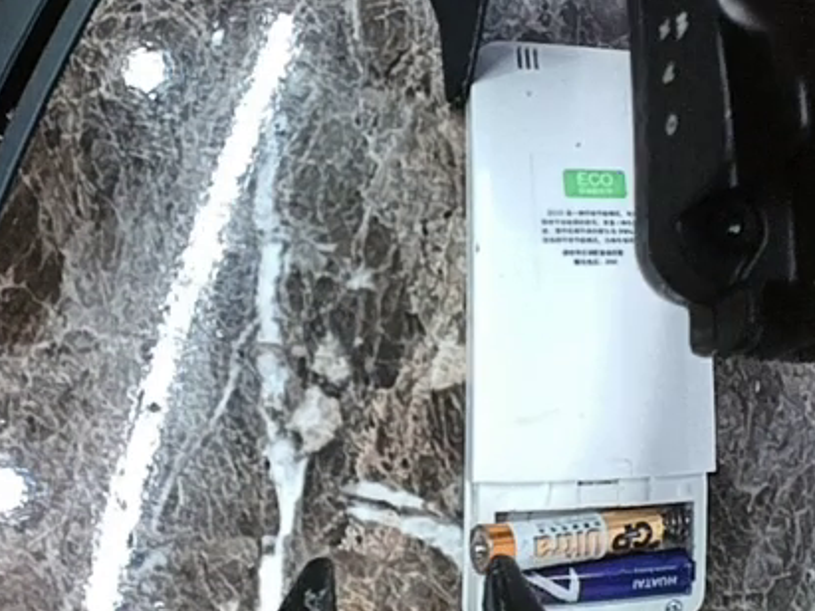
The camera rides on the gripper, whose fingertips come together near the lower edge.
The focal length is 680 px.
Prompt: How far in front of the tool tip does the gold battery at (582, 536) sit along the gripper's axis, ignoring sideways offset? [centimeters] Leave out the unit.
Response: 2.8

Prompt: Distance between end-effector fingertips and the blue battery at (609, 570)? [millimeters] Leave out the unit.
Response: 57

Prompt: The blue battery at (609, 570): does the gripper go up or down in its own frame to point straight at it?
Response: down

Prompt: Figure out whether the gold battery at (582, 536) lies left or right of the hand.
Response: right

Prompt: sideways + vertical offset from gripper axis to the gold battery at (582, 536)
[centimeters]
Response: 3.5 right, 2.3 down

